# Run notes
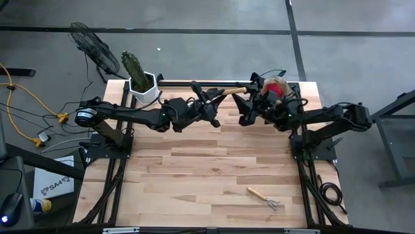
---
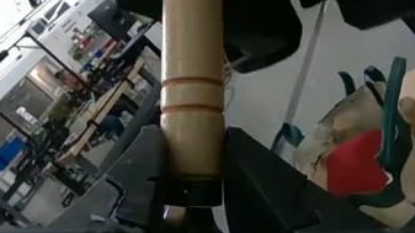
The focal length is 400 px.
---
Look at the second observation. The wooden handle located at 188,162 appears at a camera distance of 10cm.
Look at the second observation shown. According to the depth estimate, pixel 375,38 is 273cm from the camera.
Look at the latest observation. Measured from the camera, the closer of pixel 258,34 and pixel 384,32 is pixel 258,34.
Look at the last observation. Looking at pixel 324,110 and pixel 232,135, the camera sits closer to pixel 232,135.
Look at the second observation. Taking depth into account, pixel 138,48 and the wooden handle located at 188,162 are 474cm apart.
